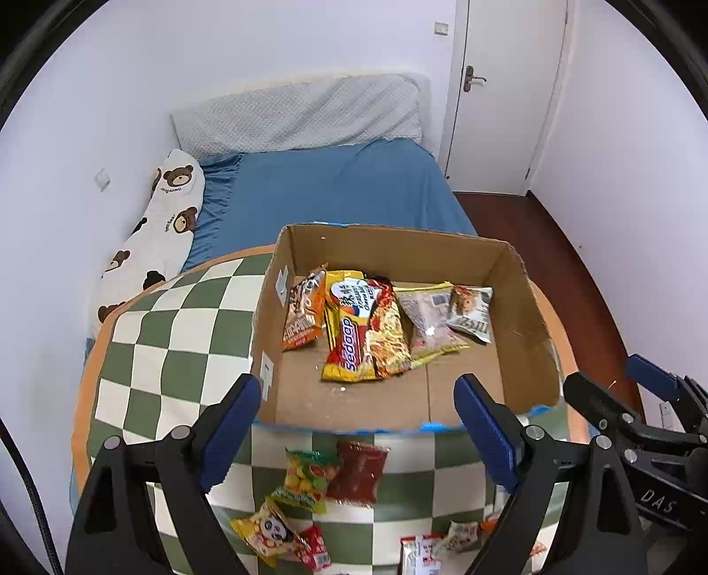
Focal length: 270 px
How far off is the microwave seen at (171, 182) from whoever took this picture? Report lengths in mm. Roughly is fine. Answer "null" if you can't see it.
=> null
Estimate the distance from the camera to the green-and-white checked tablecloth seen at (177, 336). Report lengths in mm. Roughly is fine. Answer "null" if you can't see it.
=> Approx. 337 mm
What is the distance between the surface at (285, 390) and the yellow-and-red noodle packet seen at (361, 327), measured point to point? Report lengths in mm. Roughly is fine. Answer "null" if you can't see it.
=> Approx. 124 mm
